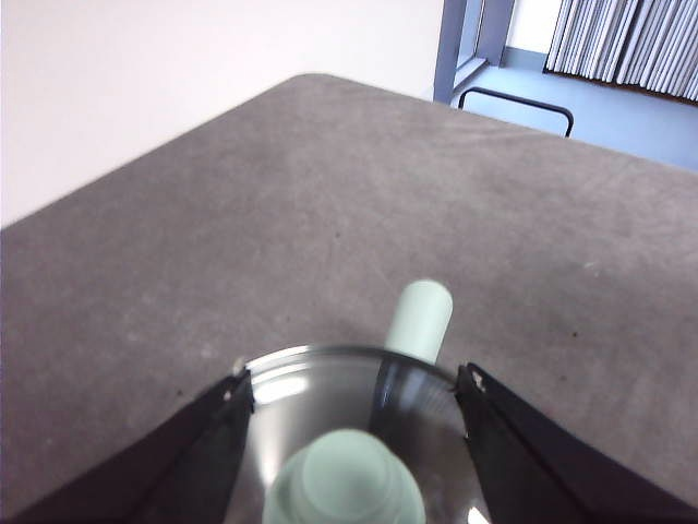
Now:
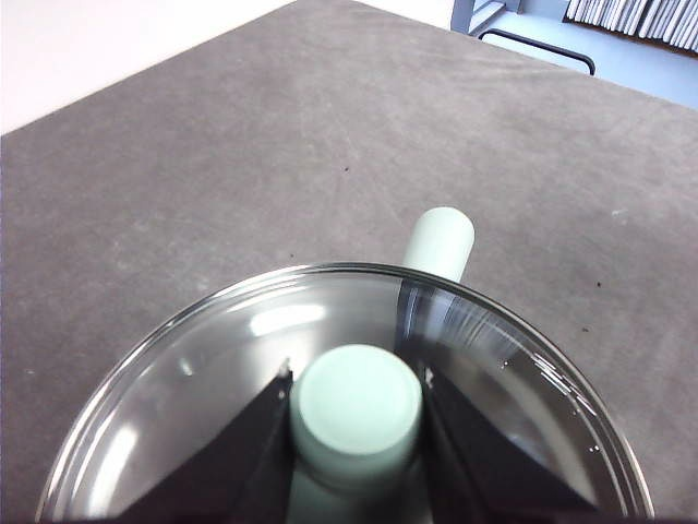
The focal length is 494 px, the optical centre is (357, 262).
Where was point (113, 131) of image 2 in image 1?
[123, 210]
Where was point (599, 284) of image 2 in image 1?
[575, 334]
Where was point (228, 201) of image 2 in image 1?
[229, 271]
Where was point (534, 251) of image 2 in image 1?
[514, 305]
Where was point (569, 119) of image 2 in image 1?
[542, 178]
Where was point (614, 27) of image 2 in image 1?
[592, 76]
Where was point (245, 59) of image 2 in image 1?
[243, 137]
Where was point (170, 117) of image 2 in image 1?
[174, 194]
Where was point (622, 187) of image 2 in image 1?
[593, 240]
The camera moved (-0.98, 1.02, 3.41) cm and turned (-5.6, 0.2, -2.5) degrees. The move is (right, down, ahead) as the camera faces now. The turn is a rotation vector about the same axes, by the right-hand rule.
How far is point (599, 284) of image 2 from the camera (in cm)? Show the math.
Match in image 1: (575, 334)
Lens distortion: small
Without the rotation = (575, 334) rotated by (5.6, -0.2, 2.5) degrees = (568, 294)
Parallax in x = 568 - 599 = -31 px
Pixels from centre = 568 - 357 = 211 px
Depth = (focal length · move right - pixels from centre · move ahead) / parallax = (494 · (-0.98) - 211 · 3.41) / (-31) = (-484.12 - 719.51) / (-31) = -1203.63 / (-31) = 38.8 cm
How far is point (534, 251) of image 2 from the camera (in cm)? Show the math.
Match in image 1: (514, 305)
Lens distortion: small
Without the rotation = (514, 305) rotated by (5.6, -0.2, 2.5) degrees = (510, 263)
Parallax in x = 510 - 534 = -24 px
Pixels from centre = 510 - 357 = 153 px
Depth = (focal length · move right - pixels from centre · move ahead) / parallax = (494 · (-0.98) - 153 · 3.41) / (-24) = (-484.12 - 521.73) / (-24) = -1005.85 / (-24) = 41.9 cm
